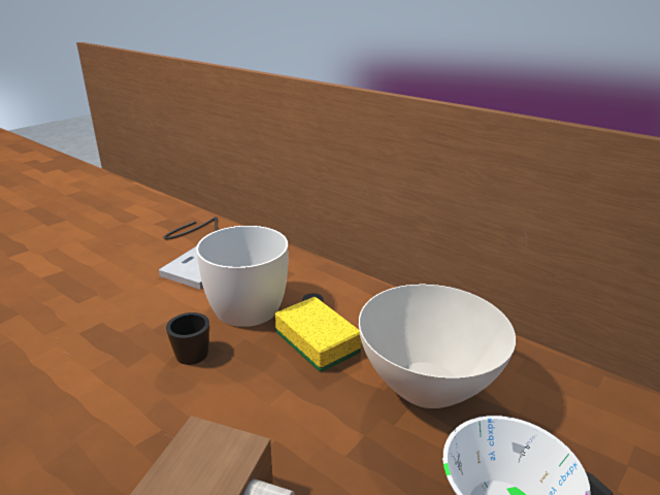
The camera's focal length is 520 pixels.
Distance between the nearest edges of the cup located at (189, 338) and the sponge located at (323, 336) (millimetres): 81
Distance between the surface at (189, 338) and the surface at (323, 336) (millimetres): 150
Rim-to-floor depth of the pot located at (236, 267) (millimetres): 89
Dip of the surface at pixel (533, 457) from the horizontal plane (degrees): 65
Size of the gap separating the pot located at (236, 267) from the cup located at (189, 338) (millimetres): 32
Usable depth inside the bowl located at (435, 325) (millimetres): 80
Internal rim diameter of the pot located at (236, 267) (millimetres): 110
